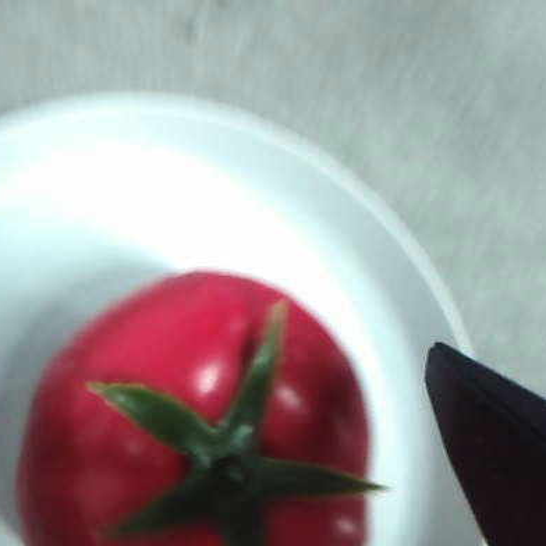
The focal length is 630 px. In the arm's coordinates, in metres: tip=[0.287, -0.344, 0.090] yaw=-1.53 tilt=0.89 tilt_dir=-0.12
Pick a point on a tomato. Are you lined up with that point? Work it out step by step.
Tomato: pixel (195, 421)
Spot straight below the gripper: (197, 369)
Error right in the image ≈ 0.000 m
Error up in the image ≈ -0.010 m
Image right, in the arm's axes = (cos(yaw), sin(yaw)) = (cos(-1.53), sin(-1.53)) = (0.041, -0.999)
Image up, in the arm's axes = (-sin(yaw), cos(yaw)) = (0.999, 0.041)
Move = error right · image right + error up · image up = 0.000 · (0.041, -0.999) + (-0.010) · (0.999, 0.041) = (-0.010, 0.000) m
Target = tip + move = (0.287, -0.344) + (-0.010, 0.000) = (0.277, -0.344) m
Distance to move = √((-0.010)² + 0.000²) = 0.010 m
Lined up (within 0.02 m)? 0.010 < 0.02, so yes
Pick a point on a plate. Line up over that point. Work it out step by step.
Plate: pixel (71, 201)
Spot straight below the gripper: (197, 369)
Error right in the image ≈ -0.030 m
Error up in the image ≈ 0.067 m
Image right, in the arm's axes = (cos(yaw), sin(yaw)) = (cos(-1.53), sin(-1.53)) = (0.041, -0.999)
Image up, in the arm's axes = (-sin(yaw), cos(yaw)) = (0.999, 0.041)
Move = error right · image right + error up · image up = -0.030 · (0.041, -0.999) + 0.067 · (0.999, 0.041) = (0.066, 0.033) m
Target = tip + move = (0.287, -0.344) + (0.066, 0.033) = (0.353, -0.311) m
Distance to move = √(0.066² + 0.033²) = 0.074 m
Lined up before the move (within 0.02 m)? 0.074 ≥ 0.02, so no
